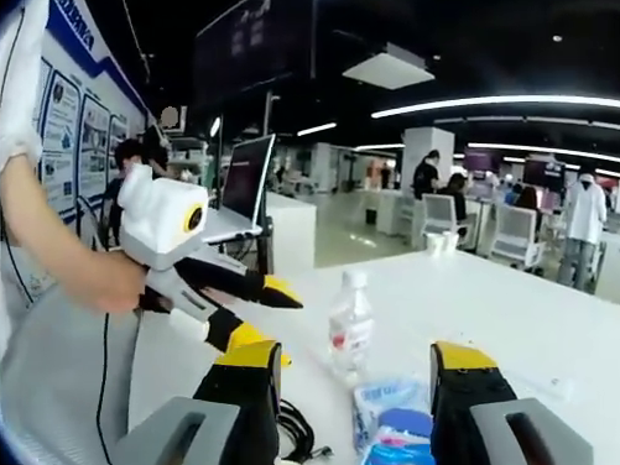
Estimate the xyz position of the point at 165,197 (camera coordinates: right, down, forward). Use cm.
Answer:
(-11.7, -2.7, 18.5)

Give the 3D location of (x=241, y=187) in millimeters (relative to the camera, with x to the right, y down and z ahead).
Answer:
(-206, -133, 757)

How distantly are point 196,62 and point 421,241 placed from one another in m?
3.237

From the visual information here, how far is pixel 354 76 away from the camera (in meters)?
3.122

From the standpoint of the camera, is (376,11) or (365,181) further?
(365,181)

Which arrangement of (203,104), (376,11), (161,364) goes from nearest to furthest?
(161,364)
(203,104)
(376,11)

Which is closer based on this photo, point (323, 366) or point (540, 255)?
point (323, 366)

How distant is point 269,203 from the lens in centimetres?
237.6

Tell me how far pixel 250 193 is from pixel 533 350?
30.38 inches

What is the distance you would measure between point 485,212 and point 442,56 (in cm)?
223.0

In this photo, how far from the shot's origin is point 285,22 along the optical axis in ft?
1.572

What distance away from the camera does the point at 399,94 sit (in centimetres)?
405.6

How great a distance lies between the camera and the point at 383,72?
284.8 centimetres

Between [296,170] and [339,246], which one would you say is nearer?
[339,246]

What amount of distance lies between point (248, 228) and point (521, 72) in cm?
373.8

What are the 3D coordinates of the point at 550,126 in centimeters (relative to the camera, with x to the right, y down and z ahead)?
(464.0, -216.8, 319.8)

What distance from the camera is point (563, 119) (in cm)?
269.9

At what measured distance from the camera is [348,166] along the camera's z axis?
207.67 inches

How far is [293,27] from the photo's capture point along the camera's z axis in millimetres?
470

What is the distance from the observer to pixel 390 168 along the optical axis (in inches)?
204.39

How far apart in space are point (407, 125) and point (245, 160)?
5.505m

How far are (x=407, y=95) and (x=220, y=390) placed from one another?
16.498ft

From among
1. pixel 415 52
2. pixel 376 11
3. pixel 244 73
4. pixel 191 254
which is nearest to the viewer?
pixel 191 254
